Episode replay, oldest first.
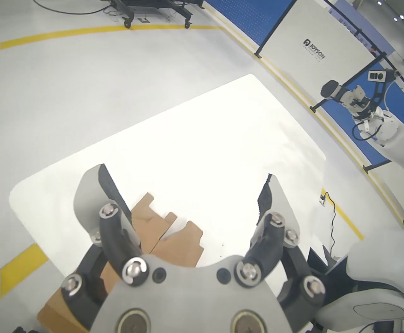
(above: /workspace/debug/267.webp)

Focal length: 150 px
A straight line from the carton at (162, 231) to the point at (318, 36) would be 3.359 m long.
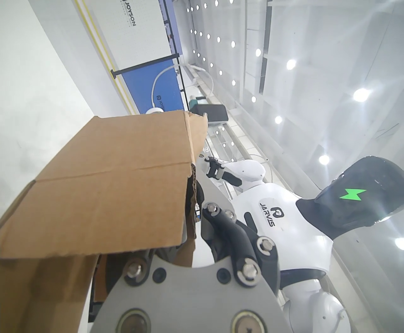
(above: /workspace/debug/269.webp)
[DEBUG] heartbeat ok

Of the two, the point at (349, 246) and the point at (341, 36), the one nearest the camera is the point at (341, 36).
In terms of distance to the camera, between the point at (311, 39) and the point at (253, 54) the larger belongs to the point at (253, 54).
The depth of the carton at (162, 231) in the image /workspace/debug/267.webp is 0.270 m.
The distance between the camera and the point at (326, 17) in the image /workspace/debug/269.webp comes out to 2.778 m.
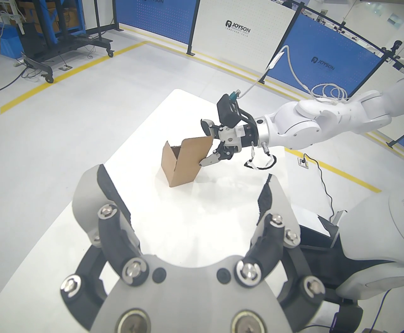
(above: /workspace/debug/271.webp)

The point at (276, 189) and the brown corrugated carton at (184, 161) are 0.269 m apart.
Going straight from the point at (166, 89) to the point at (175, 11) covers 1.714 m.
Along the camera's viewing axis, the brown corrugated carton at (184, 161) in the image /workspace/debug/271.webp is 0.359 m out.
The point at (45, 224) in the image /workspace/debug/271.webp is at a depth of 0.787 m.
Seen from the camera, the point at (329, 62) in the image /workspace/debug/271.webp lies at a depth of 2.175 m.
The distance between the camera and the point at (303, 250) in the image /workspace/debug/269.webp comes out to 0.356 m.
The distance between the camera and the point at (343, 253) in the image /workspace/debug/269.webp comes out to 3.525 m.
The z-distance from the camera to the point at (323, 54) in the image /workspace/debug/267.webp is 2.118 m.
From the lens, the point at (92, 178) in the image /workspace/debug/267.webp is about 0.095 m away.
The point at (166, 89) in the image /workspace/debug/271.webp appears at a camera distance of 1.841 m.
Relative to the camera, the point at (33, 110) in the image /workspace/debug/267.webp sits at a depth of 0.836 m.
